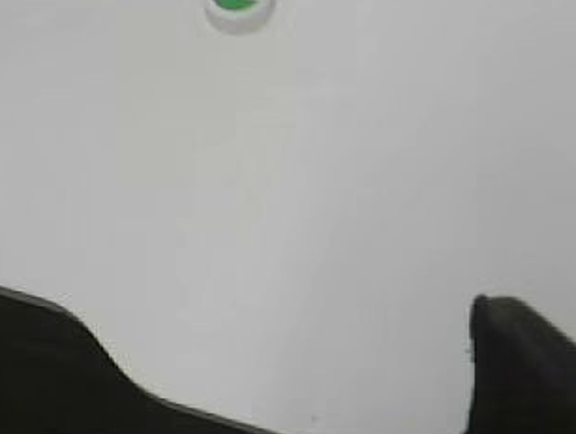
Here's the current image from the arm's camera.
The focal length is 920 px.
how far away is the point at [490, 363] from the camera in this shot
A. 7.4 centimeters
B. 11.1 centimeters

B

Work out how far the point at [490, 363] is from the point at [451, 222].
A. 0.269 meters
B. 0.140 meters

A

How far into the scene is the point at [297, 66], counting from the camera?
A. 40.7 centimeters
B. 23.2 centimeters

A

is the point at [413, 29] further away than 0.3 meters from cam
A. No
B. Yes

B

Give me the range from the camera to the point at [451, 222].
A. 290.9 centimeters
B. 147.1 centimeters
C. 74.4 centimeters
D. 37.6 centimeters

D

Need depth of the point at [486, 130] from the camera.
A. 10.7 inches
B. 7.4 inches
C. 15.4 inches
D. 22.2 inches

C

